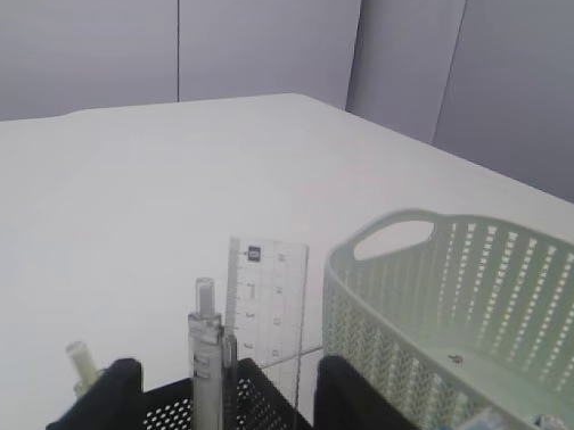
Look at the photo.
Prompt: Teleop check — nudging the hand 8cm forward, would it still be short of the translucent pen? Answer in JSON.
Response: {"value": false}

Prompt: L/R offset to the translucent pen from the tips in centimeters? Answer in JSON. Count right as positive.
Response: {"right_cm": -0.7}

